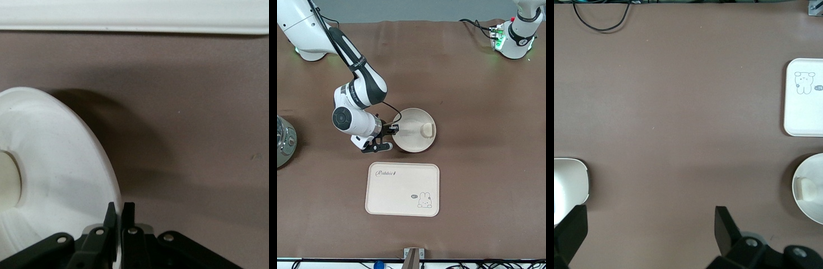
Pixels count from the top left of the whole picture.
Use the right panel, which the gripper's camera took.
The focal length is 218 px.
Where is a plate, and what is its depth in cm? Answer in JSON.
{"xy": [822, 188], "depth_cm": 63.8}
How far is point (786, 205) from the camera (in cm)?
64.2
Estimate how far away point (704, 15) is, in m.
0.607
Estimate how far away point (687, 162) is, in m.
0.628
